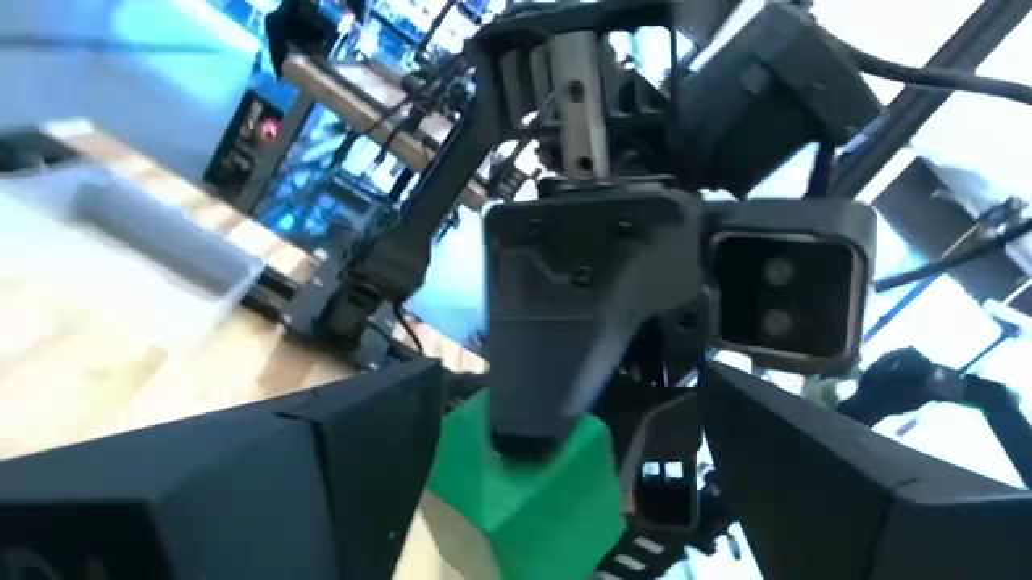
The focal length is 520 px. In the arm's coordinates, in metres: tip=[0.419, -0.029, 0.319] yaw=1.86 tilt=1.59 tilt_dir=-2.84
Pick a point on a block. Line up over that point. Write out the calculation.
Block: pixel (532, 482)
Where the gripper would land: (569, 385)
Offset right in the picture ≈ 0.000 m
Offset up in the picture ≈ -0.019 m
Picture right, in the arm's axes = (cos(yaw), sin(yaw)) = (cos(1.86), sin(1.86)) = (-0.285, 0.958)
Picture up, in the arm's axes = (-sin(yaw), cos(yaw)) = (-0.958, -0.285)
Move = offset right * picture right + offset up * picture up = 0.000 * (-0.285, 0.958) + (-0.019) * (-0.958, -0.285) = (0.018, 0.005) m
New position = tip + move = (0.419, -0.029) + (0.018, 0.005) = (0.437, -0.024) m
Length of the move = sqrt(0.018^2 + 0.005^2) = 0.019 m
Lined up already (within 0.02 m)? 0.019 < 0.02, so yes
